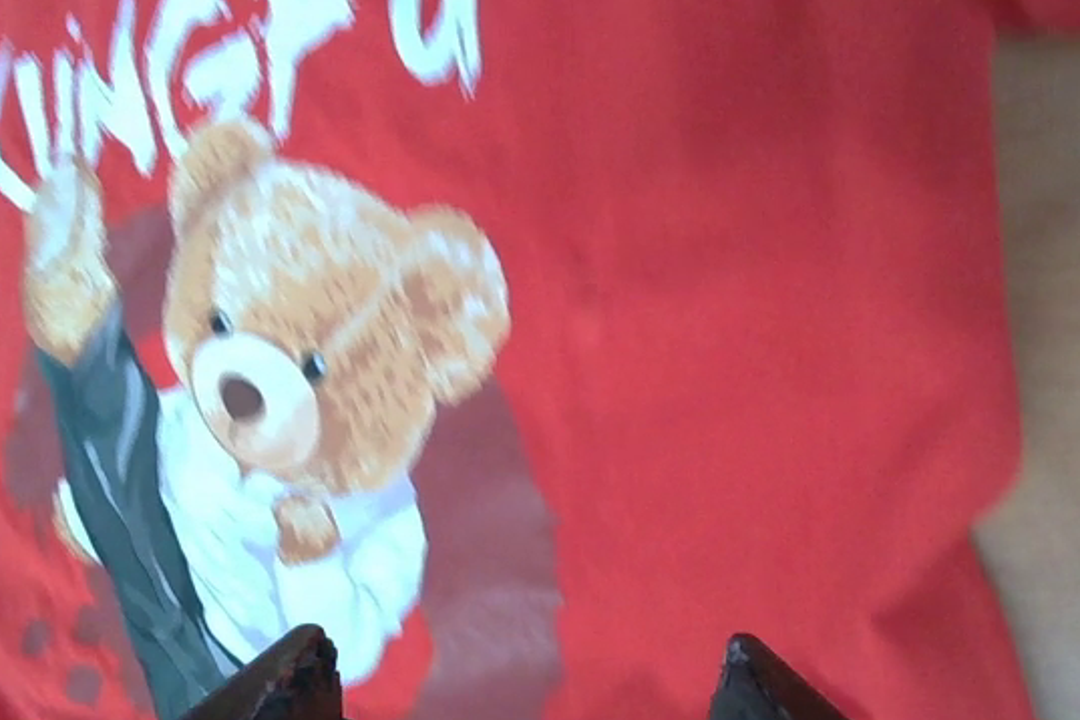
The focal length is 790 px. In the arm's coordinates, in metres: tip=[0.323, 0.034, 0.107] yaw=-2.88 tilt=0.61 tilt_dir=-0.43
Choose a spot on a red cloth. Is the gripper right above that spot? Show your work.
Red cloth: pixel (757, 316)
Where the gripper would land: (728, 494)
Error right in the picture: about 0.006 m
Error up in the picture: about 0.040 m
Picture right, in the arm's axes = (cos(yaw), sin(yaw)) = (cos(-2.88), sin(-2.88)) = (-0.966, -0.259)
Picture up, in the arm's axes = (-sin(yaw), cos(yaw)) = (0.259, -0.966)
Move = error right * picture right + error up * picture up = 0.006 * (-0.966, -0.259) + 0.040 * (0.259, -0.966) = (0.005, -0.040) m
Goal = tip + move = (0.323, 0.034) + (0.005, -0.040) = (0.328, -0.006) m
Distance to move = sqrt(0.005^2 + (-0.040)^2) = 0.040 m
Lined up (within 0.02 m)? 0.040 >= 0.02, so no
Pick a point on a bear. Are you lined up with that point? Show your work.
Bear: pixel (306, 336)
Where the gripper would land: (728, 494)
Error right in the picture: about -0.128 m
Error up in the picture: about 0.034 m
Picture right, in the arm's axes = (cos(yaw), sin(yaw)) = (cos(-2.88), sin(-2.88)) = (-0.966, -0.259)
Picture up, in the arm's axes = (-sin(yaw), cos(yaw)) = (0.259, -0.966)
Move = error right * picture right + error up * picture up = -0.128 * (-0.966, -0.259) + 0.034 * (0.259, -0.966) = (0.132, 0.000) m
Goal = tip + move = (0.323, 0.034) + (0.132, 0.000) = (0.455, 0.034) m
Distance to move = sqrt(0.132^2 + 0.000^2) = 0.132 m
Lined up (within 0.02 m)? 0.132 >= 0.02, so no
